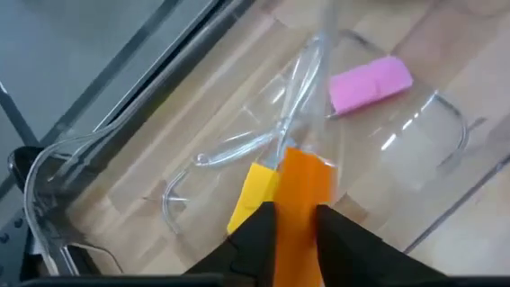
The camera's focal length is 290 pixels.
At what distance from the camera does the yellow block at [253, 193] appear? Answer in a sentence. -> The yellow block at [253, 193] appears at a camera distance of 247 millimetres.
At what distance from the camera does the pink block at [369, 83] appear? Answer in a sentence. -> The pink block at [369, 83] appears at a camera distance of 241 millimetres.
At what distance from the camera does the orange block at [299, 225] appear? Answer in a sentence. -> The orange block at [299, 225] appears at a camera distance of 97 millimetres.
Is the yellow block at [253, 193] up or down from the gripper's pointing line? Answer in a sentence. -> For pointing at the yellow block at [253, 193], the required vertical shift in gripper coordinates is down.
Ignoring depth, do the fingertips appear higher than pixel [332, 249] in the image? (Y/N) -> Y.
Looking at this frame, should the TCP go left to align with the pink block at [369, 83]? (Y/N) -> N
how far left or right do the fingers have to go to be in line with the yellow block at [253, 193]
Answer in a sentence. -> The sideways correction needed to align the end effector with the yellow block at [253, 193] is 24 millimetres left.
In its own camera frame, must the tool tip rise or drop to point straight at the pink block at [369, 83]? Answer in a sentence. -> For the jaws to point directly at the pink block at [369, 83], the camera frame direction is up.
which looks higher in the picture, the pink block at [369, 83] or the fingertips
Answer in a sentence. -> The pink block at [369, 83] is higher in the picture.
